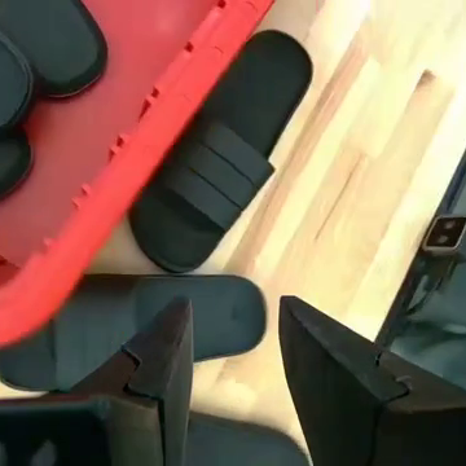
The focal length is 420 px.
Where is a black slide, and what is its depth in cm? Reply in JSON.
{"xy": [207, 183], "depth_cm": 36.6}
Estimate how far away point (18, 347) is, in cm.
33.8
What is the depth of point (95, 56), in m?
0.381
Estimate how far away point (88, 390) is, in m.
0.061
